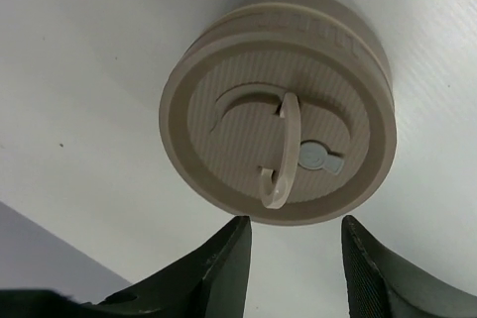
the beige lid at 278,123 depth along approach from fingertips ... 5.3 centimetres
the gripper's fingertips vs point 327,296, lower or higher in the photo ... Higher
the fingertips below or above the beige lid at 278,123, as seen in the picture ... Below
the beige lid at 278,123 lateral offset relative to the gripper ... Left: 0.7 centimetres
